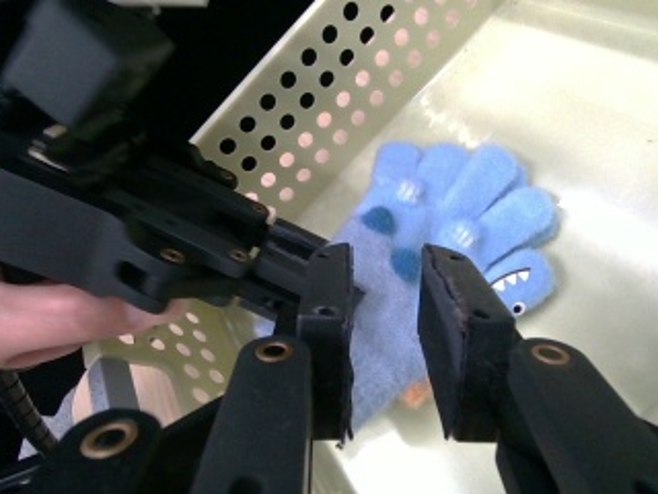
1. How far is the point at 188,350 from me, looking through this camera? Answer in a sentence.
The z-distance from the camera to the point at 188,350 is 23.4cm.
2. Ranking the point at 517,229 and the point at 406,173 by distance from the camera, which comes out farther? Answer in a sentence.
Of the point at 517,229 and the point at 406,173, the one farther from the camera is the point at 406,173.
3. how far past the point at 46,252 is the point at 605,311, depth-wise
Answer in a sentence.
The additional distance from the camera to the point at 605,311, beyond the point at 46,252, is 3.7cm.
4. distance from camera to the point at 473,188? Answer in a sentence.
Measured from the camera, the point at 473,188 is 19.2cm away.
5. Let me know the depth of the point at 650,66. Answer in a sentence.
Measured from the camera, the point at 650,66 is 19.3cm away.
